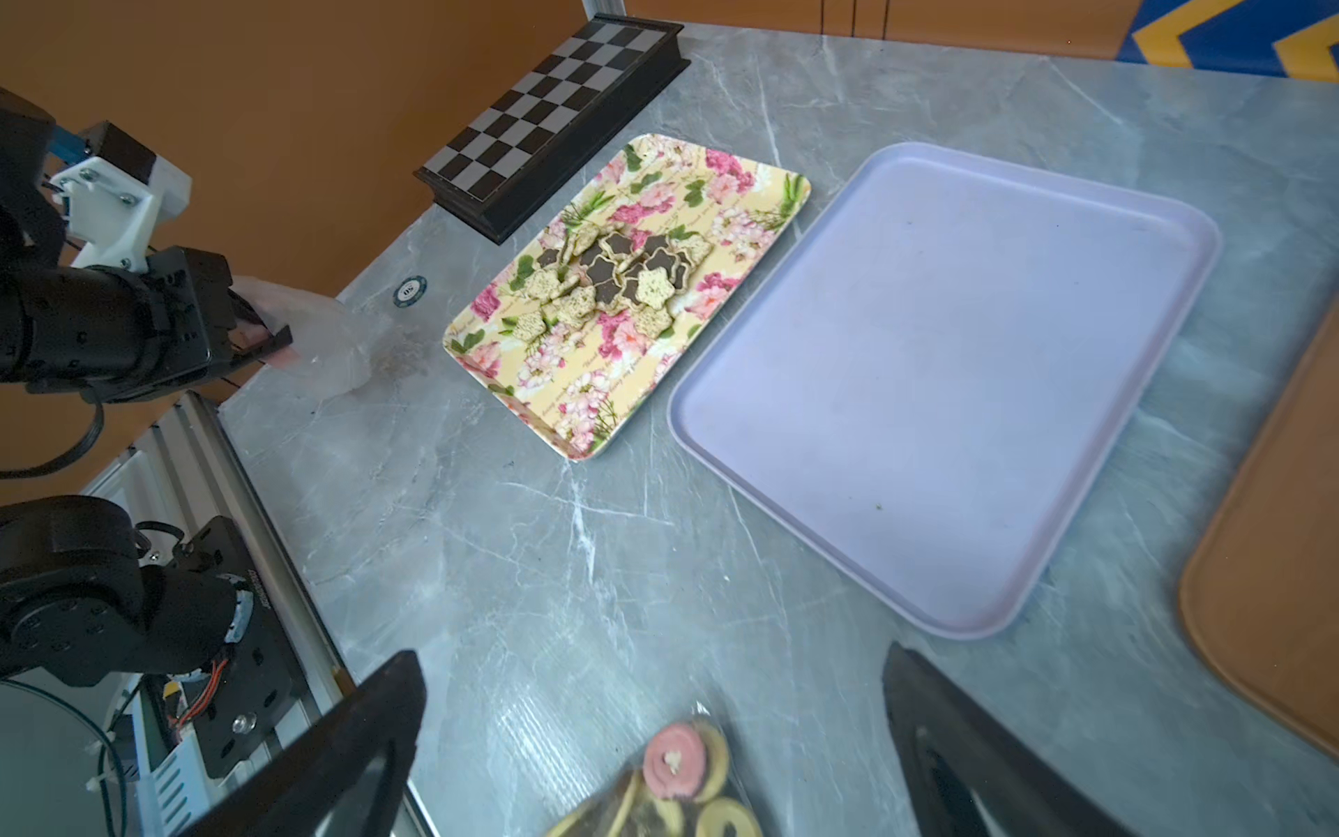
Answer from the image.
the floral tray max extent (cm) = 29.6
